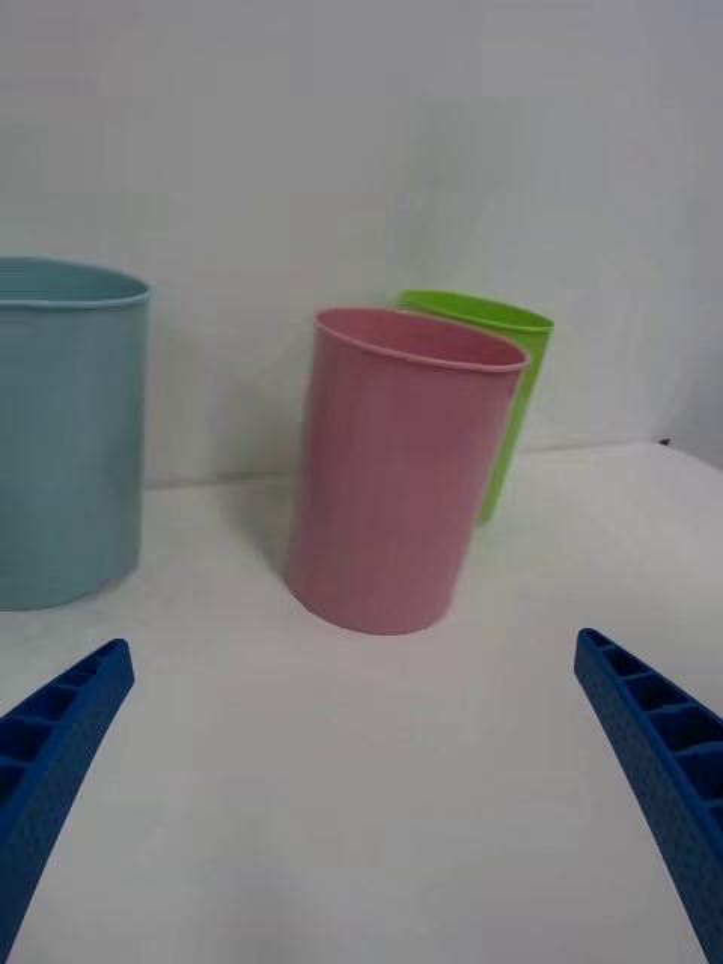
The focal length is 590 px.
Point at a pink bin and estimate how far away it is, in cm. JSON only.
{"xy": [401, 472], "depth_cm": 39.7}
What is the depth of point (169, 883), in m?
0.268
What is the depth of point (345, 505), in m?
0.419
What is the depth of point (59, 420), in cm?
37.0
